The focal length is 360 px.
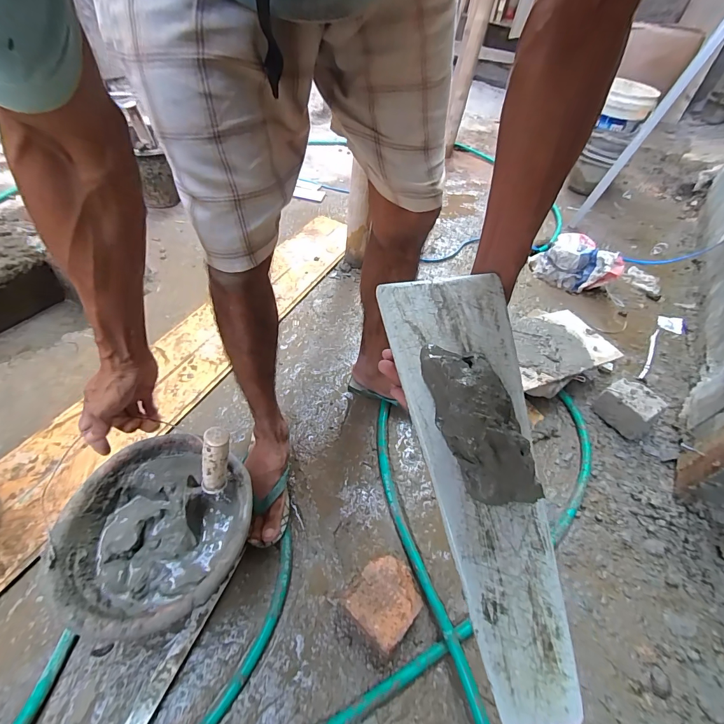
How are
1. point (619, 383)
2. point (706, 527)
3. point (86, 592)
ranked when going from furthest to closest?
point (619, 383) > point (706, 527) > point (86, 592)

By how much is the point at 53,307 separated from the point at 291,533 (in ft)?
4.586

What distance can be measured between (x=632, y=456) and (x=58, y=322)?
1.868 meters

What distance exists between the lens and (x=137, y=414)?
1.668 ft

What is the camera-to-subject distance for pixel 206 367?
874mm

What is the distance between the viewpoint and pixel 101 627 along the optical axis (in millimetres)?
408

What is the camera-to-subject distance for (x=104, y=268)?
1.135 feet

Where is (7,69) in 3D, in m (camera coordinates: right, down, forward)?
(-0.190, -0.157, 0.194)

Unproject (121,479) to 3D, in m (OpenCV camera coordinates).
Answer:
(-0.370, 0.181, 0.557)

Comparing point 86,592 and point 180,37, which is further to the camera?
point 86,592

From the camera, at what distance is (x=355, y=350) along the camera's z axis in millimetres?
952

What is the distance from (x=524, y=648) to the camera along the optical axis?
0.678 feet

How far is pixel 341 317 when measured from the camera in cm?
104.6

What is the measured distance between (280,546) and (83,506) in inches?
11.73

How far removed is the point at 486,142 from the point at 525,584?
262.5 centimetres

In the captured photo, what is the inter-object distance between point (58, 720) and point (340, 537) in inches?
16.73

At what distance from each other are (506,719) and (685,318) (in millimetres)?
1443

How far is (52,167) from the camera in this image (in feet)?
0.913

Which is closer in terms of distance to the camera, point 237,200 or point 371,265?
point 237,200

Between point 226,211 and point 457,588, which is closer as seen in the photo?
point 226,211

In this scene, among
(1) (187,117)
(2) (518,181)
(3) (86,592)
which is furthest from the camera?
(3) (86,592)

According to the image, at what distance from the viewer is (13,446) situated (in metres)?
0.704

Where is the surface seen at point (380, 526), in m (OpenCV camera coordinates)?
(0.033, 0.302, 0.664)
